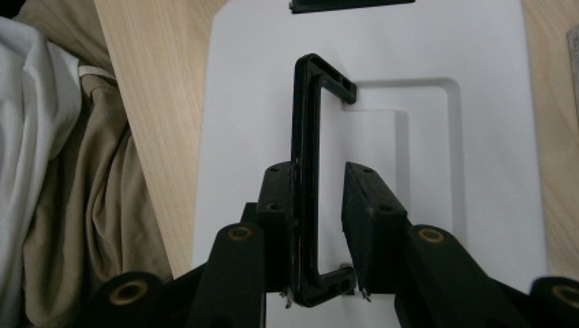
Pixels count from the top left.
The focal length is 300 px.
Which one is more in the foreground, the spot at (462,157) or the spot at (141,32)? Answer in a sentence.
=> Of the spot at (462,157) and the spot at (141,32), nearest the camera position is the spot at (462,157).
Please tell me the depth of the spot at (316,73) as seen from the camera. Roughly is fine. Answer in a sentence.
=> The distance between the lens and the spot at (316,73) is 13 centimeters.
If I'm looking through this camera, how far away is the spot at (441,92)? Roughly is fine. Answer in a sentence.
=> In camera coordinates, the spot at (441,92) has a depth of 15 centimeters.
